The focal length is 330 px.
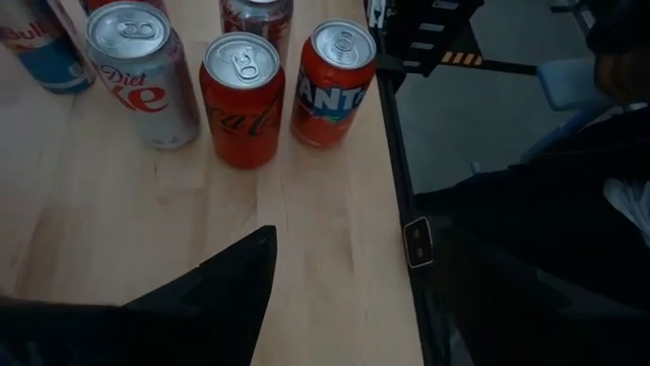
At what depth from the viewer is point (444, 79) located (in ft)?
5.337

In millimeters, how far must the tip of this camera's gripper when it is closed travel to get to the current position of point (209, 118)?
210

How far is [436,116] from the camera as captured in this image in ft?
4.978

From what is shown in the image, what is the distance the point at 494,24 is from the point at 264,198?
6.862ft

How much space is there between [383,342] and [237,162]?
217mm

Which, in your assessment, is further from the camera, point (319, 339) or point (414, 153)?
point (414, 153)

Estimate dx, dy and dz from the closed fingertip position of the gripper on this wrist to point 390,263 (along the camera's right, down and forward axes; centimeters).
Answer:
(5.3, 5.9, 22.1)

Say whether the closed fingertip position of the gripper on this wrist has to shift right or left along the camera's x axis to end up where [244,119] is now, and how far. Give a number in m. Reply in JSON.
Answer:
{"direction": "left", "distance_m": 0.074}

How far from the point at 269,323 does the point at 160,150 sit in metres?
0.198

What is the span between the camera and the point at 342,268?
31.9 cm

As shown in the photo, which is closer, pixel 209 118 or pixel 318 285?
pixel 209 118

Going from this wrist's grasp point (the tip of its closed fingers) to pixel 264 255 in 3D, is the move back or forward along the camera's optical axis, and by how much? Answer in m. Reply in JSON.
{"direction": "back", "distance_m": 0.019}

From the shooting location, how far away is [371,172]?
0.368 meters

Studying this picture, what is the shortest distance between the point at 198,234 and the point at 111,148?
12.3 cm

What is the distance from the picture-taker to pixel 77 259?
27.5 cm

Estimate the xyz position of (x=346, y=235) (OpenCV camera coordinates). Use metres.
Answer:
(0.020, 0.050, 0.333)

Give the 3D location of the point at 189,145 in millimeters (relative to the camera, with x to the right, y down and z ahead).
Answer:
(-141, -41, 336)

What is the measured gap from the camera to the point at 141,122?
281 mm

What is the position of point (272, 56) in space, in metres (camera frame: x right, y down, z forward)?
(-0.041, -0.098, 0.249)

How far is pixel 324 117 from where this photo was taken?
1.005 ft

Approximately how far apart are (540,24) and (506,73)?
573 millimetres

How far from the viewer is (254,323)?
8.6 cm

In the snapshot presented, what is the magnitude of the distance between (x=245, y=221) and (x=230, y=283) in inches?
10.11

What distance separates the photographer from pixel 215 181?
12.88 inches

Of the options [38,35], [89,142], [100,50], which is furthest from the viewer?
[89,142]

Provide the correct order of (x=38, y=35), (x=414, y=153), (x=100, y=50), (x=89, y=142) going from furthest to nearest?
(x=414, y=153), (x=89, y=142), (x=38, y=35), (x=100, y=50)
